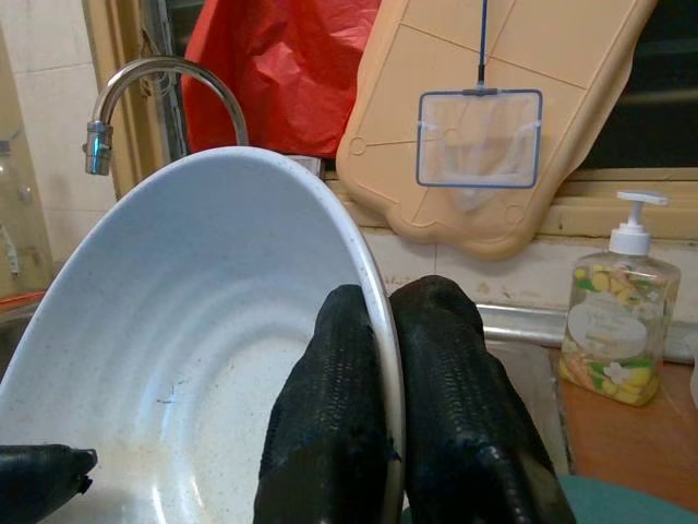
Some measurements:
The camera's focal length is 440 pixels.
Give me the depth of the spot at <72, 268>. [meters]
around 0.169 meters

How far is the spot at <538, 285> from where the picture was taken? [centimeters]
around 51.8 centimeters

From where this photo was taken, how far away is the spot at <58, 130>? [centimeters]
around 74.2 centimeters

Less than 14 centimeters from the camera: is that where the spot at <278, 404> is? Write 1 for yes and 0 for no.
1

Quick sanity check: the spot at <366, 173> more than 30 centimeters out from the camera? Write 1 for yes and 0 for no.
1

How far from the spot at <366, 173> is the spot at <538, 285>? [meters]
around 0.248 meters

